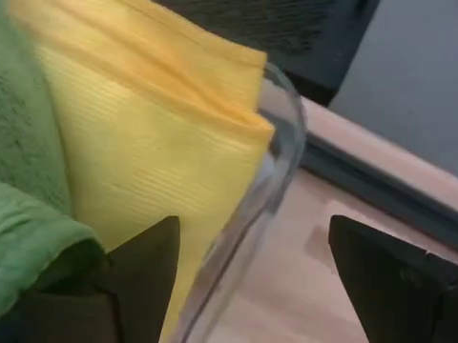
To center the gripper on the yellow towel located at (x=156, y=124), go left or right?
left
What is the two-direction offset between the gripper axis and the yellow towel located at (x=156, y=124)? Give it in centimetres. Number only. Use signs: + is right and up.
[-3.8, 3.1]
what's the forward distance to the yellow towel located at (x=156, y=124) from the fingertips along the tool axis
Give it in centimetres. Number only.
2.6
